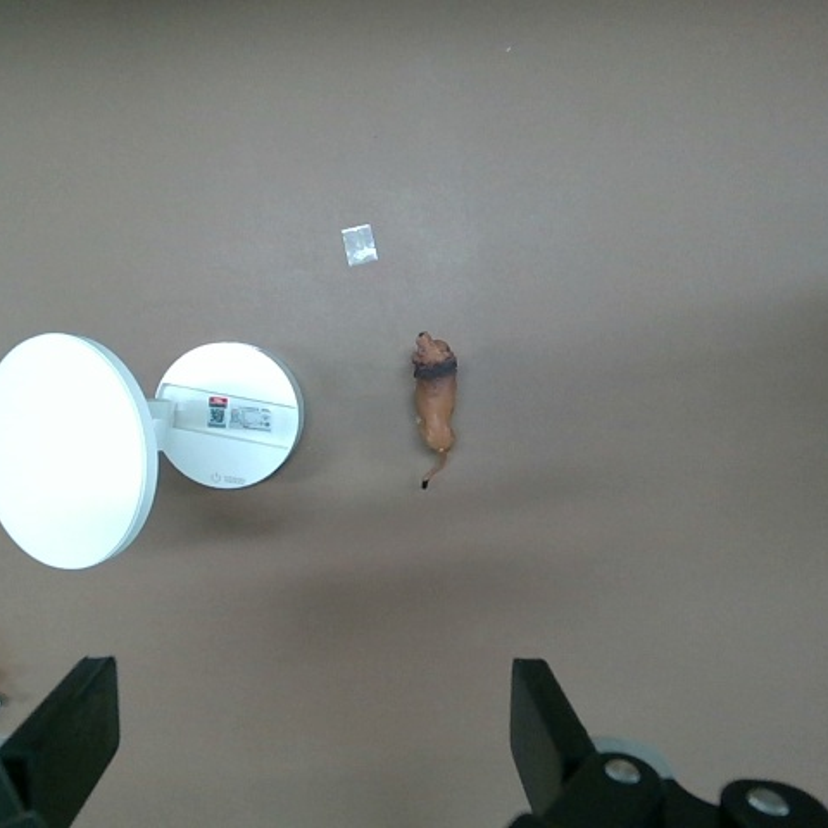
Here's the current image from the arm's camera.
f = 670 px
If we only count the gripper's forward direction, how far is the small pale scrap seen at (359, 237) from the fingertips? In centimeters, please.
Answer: 40.8 centimeters
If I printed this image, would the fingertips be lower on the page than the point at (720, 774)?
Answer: no
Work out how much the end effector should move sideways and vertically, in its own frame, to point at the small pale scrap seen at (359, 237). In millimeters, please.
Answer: right: 10 millimeters, up: 180 millimeters
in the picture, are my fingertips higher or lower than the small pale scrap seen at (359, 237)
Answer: lower
